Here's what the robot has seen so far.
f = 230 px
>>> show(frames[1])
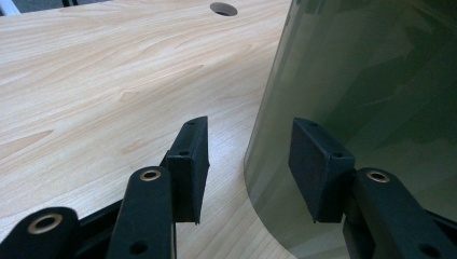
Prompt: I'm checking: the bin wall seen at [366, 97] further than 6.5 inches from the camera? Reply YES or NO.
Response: NO

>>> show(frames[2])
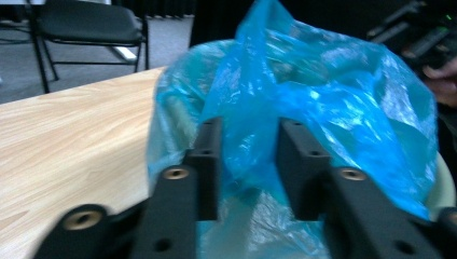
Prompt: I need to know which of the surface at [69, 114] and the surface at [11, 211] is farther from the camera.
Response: I think the surface at [69, 114].

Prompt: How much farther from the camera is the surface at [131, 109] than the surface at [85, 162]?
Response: The surface at [131, 109] is 3.9 inches farther back.

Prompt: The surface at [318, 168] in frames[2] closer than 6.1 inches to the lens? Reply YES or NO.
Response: YES

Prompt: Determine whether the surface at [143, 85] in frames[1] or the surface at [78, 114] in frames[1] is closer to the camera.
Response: The surface at [78, 114] in frames[1] is the nearer one.

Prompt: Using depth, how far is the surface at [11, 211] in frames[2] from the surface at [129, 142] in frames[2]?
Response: Roughly 6.1 inches.

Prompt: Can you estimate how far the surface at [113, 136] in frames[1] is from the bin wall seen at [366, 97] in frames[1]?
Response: It's about 7.9 inches.

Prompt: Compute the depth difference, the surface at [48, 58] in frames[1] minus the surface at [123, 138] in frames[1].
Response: Close to 1.6 inches.

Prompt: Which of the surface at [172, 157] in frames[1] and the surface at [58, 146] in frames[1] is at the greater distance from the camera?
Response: The surface at [58, 146] in frames[1].

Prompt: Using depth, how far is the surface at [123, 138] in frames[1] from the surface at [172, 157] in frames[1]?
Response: About 6.1 inches apart.

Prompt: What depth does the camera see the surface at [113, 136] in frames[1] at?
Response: Depth: 8.2 inches.

